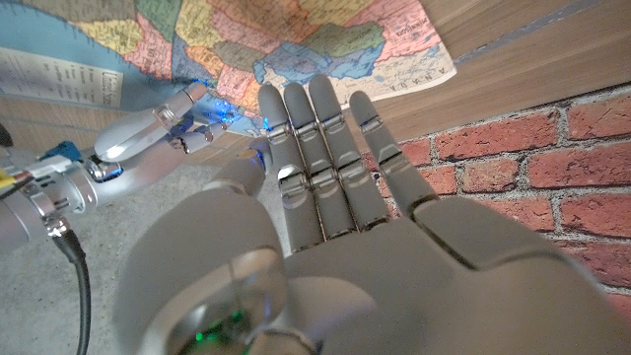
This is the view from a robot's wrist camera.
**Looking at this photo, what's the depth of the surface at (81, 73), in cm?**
23.0 centimetres

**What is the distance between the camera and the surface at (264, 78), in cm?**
25.8 centimetres

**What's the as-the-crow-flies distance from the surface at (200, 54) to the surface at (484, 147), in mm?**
517 millimetres

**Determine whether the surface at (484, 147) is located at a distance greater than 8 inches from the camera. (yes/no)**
Yes

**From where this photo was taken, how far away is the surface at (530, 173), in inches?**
15.6 inches

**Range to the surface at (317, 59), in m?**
0.232 metres

